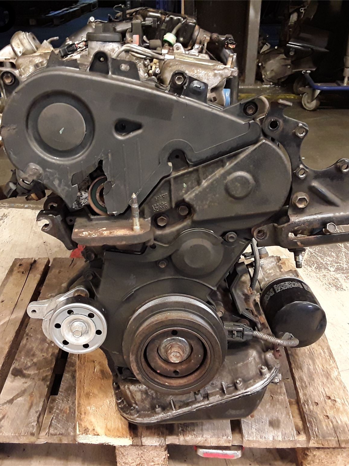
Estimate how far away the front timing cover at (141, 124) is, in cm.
65.7
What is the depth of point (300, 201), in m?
0.701
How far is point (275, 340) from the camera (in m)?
0.819
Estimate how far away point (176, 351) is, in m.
0.757
